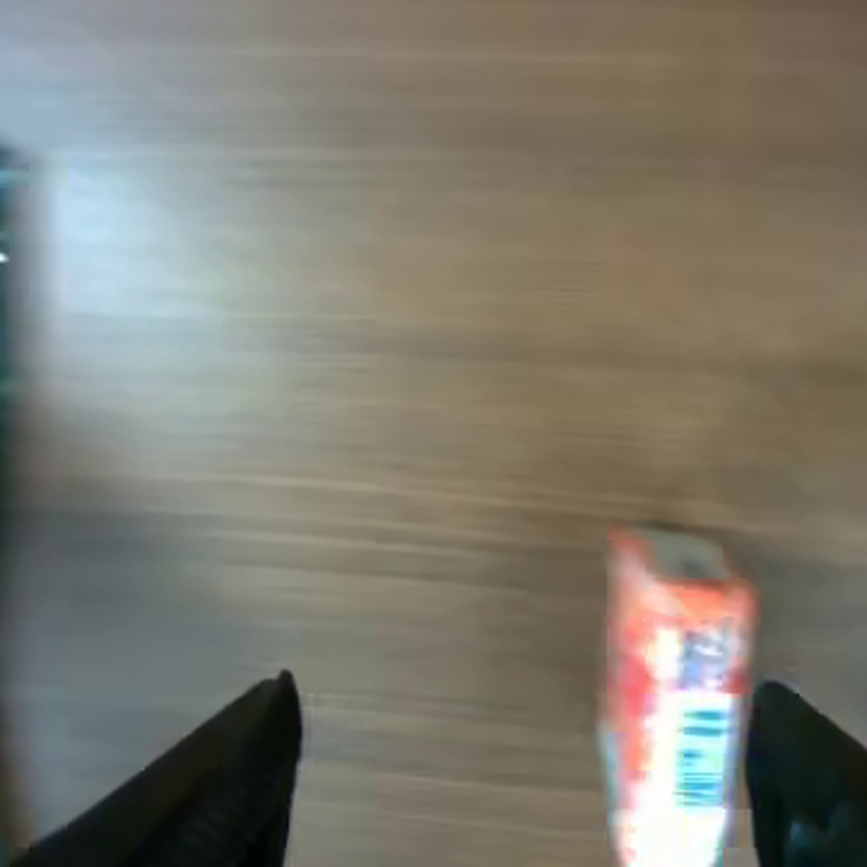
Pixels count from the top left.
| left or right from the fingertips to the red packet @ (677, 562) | right |
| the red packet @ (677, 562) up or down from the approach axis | down |
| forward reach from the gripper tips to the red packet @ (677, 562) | 90 mm |
